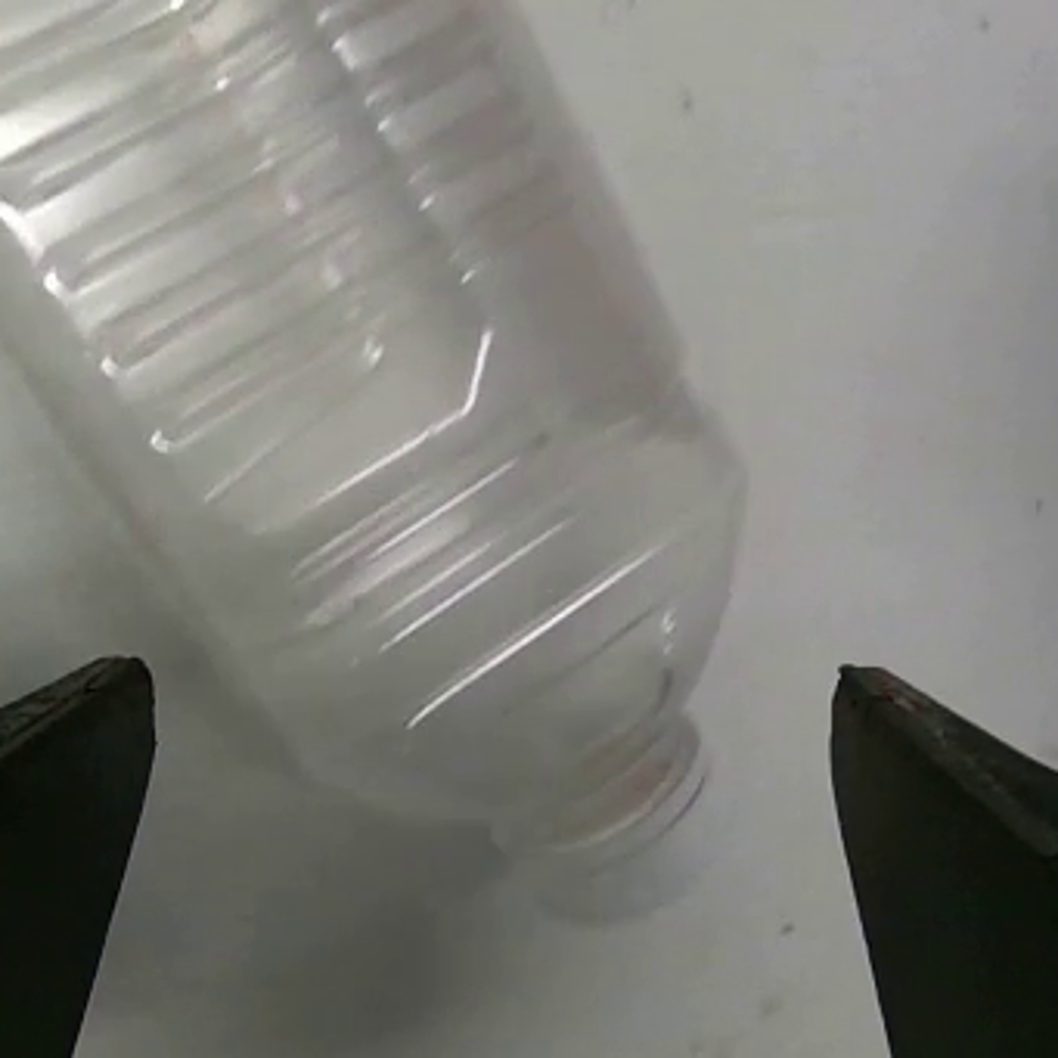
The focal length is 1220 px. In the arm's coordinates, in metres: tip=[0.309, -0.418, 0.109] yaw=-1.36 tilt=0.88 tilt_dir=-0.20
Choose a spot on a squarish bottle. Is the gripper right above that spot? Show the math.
Squarish bottle: pixel (184, 63)
Going straight down, the gripper lands at: (297, 601)
Gap right in the image ~ -0.019 m
Gap up in the image ~ 0.096 m
Image right, in the arm's axes = (cos(yaw), sin(yaw)) = (cos(-1.36), sin(-1.36)) = (0.209, -0.978)
Image up, in the arm's axes = (-sin(yaw), cos(yaw)) = (0.978, 0.209)
Move = gap right * image right + gap up * image up = -0.019 * (0.209, -0.978) + 0.096 * (0.978, 0.209) = (0.090, 0.039) m
Goal = tip + move = (0.309, -0.418) + (0.090, 0.039) = (0.399, -0.379) m
Distance to move = sqrt(0.090**2 + 0.039**2) = 0.098 m
Lined up (within 0.02 m)? 0.098 >= 0.02, so no
